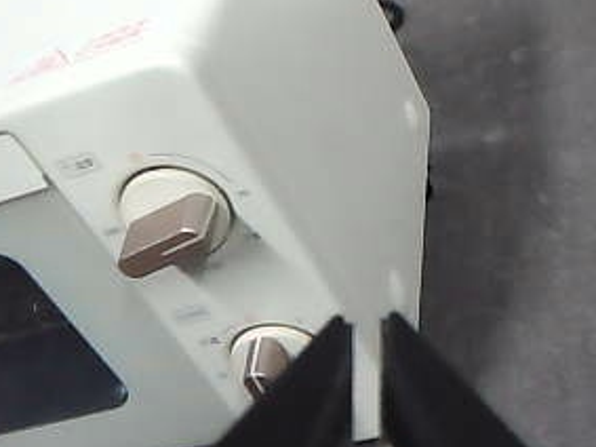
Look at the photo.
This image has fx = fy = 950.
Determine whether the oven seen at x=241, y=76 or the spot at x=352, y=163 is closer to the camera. oven seen at x=241, y=76
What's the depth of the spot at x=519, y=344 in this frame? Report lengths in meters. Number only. 0.408
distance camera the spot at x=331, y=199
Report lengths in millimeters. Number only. 336
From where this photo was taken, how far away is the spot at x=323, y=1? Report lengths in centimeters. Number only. 38.5
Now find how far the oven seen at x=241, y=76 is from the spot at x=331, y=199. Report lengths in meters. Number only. 0.065
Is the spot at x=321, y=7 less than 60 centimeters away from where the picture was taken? Yes
